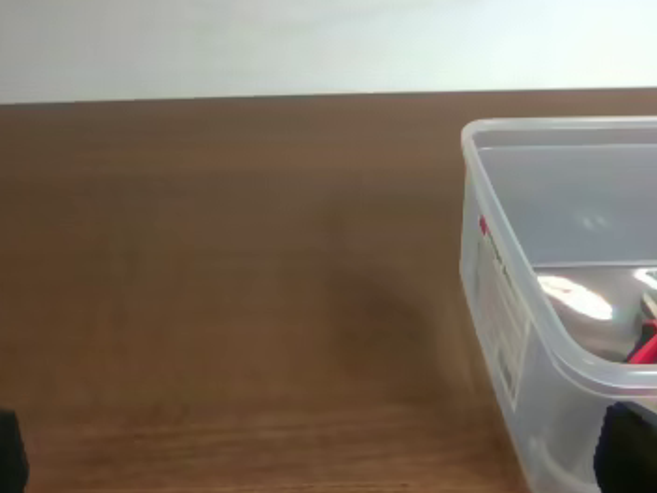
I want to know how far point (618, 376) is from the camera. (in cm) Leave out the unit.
19.8
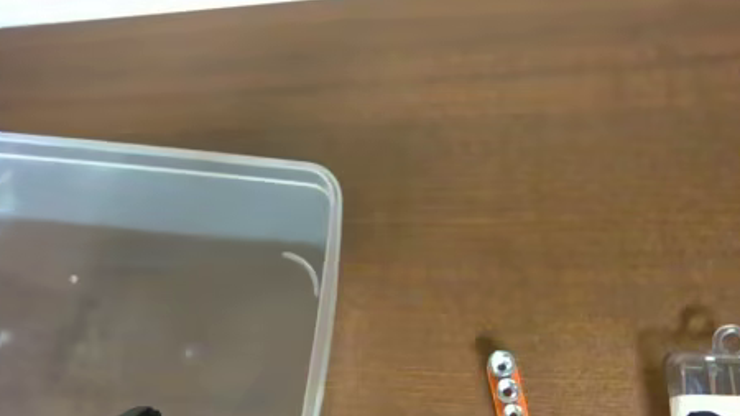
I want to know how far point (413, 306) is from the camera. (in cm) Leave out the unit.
36.0
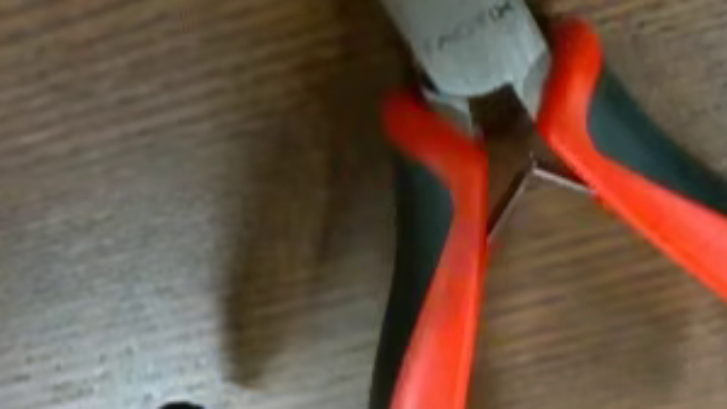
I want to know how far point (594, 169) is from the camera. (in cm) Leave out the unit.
7.9
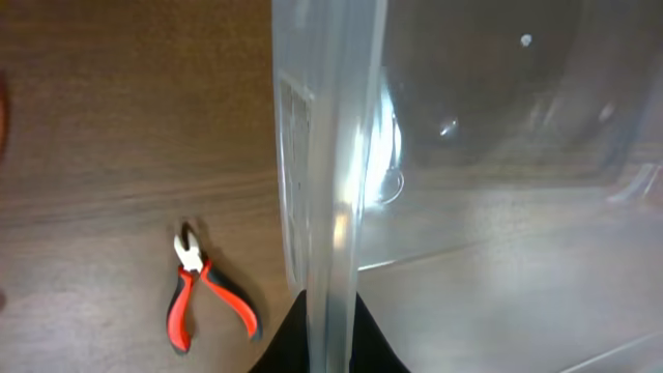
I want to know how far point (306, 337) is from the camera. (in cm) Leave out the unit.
6.8
